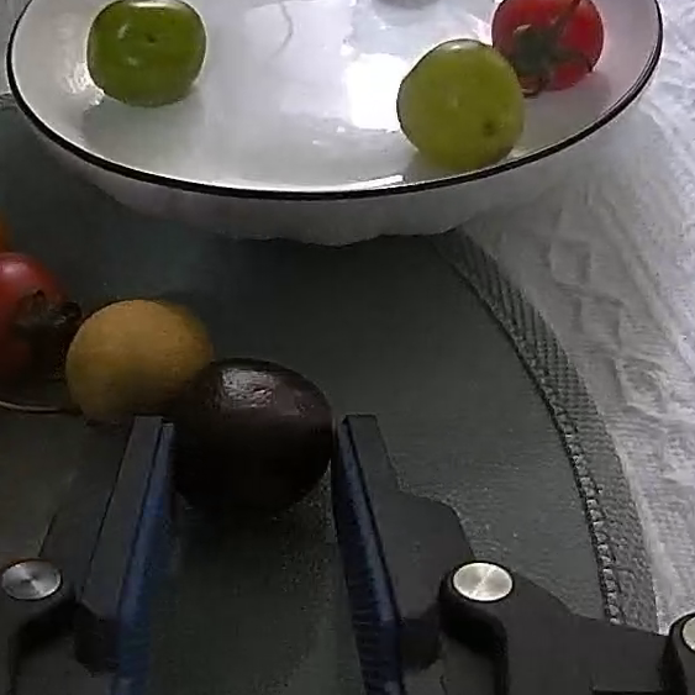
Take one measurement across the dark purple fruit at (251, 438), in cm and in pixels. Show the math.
True size: about 2.6 cm
Edges: (246, 359), (256, 516)
Size in the image = sqrt((256 - 246)^2 + (516 - 359)^2) = 157 px
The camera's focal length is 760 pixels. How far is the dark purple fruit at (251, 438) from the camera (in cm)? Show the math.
Depth = focal length * true size / size in the image = 760 * 2.6 / 157 = 12.6 cm
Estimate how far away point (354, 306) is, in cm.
16.0
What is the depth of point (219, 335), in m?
0.160
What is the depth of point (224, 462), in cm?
11.5
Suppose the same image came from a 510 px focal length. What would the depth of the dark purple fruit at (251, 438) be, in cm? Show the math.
Depth = focal length * true size / size in the image = 510 * 2.6 / 157 = 8.4 cm
